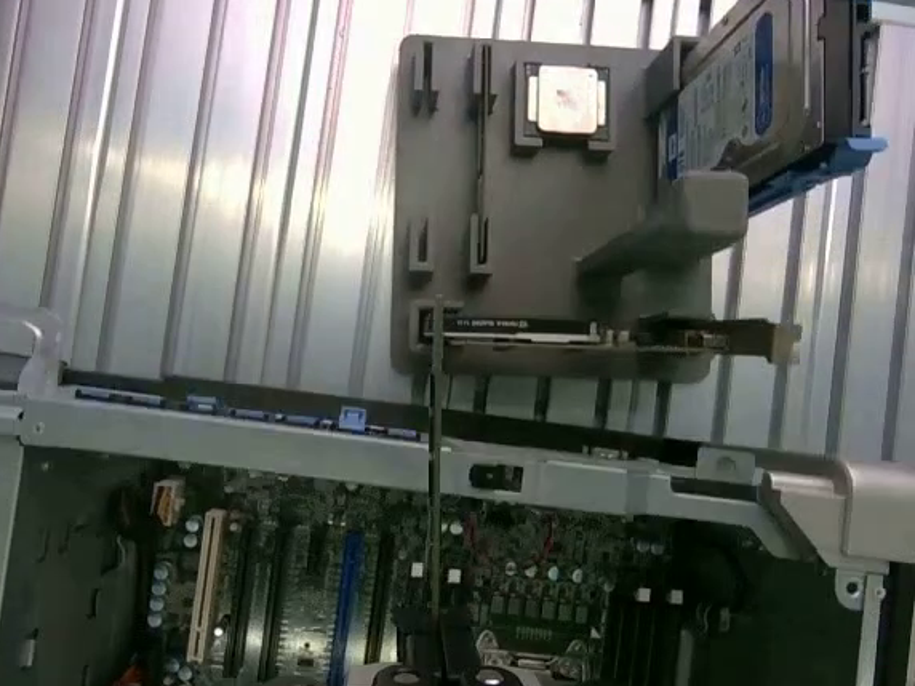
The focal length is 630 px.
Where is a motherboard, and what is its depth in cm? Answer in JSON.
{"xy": [283, 574], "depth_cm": 37.5}
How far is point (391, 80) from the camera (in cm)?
40.7
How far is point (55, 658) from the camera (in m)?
0.275
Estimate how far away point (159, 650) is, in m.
0.364
